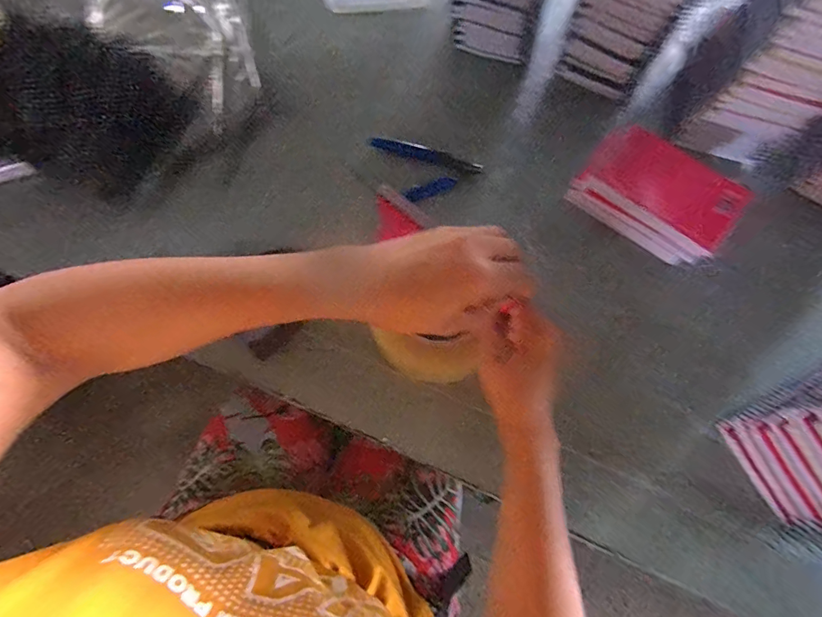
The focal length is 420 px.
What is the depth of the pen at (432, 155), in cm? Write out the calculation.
Opposite edges: (369, 139), (482, 170)
Physical size across the line of sight: about 13.1 cm
Size in pixels = sqrt((482 - 369)^2 + (170 - 139)^2) = 117 px
Depth = focal length * physical size / size in pixels = 420 * 13.1 / 117 = 47.0 cm
